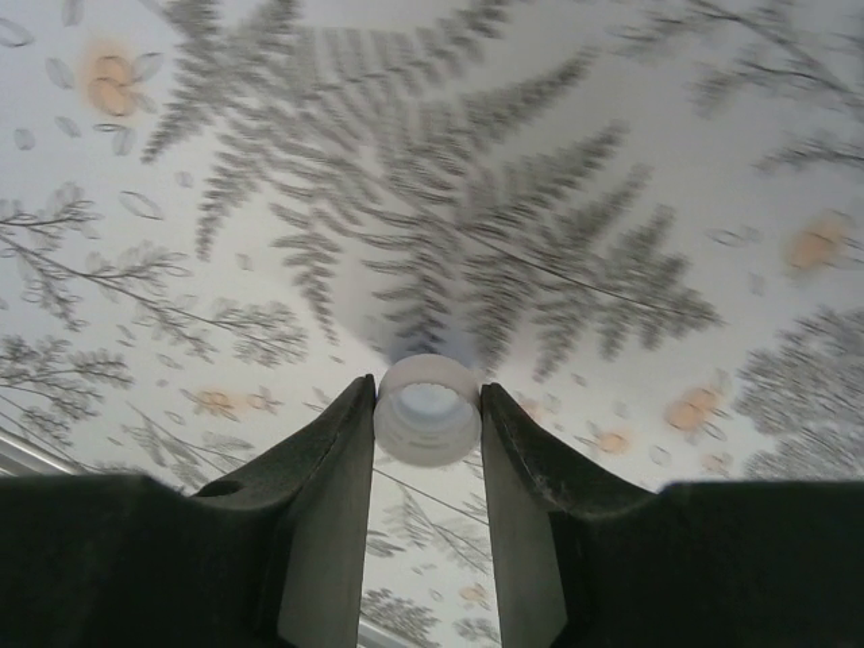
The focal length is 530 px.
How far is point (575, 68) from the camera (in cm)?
11.9
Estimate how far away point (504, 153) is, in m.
0.130
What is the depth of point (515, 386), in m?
0.165
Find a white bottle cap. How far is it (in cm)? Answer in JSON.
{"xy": [427, 411], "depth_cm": 14.5}
